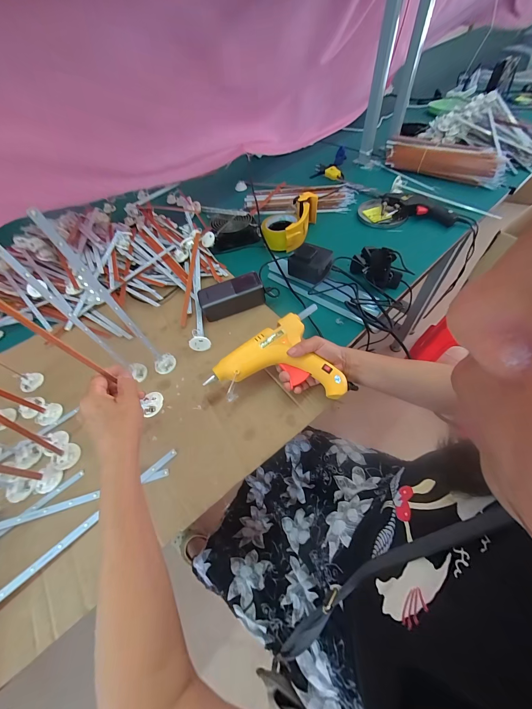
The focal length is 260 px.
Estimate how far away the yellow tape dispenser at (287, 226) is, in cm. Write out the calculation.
Edge pixels: (263, 237), (318, 198)
Actual size ~ 17.5 cm
Apparent size = sqrt((318 - 263)**2 + (237 - 198)**2) = 67 px
Depth = focal length * actual size / apparent size = 260 * 17.5 / 67 = 67.9 cm
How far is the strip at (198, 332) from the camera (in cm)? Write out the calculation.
Edge pixels: (198, 249), (198, 352)
Actual size ~ 22.2 cm
Apparent size = 352 - 249 = 103 px
Depth = focal length * actual size / apparent size = 260 * 22.2 / 103 = 56.0 cm
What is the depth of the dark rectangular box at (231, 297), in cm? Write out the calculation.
Edge pixels: (200, 308), (263, 286)
Actual size ~ 13.7 cm
Apparent size = sqrt((263 - 200)**2 + (308 - 286)**2) = 67 px
Depth = focal length * actual size / apparent size = 260 * 13.7 / 67 = 53.2 cm
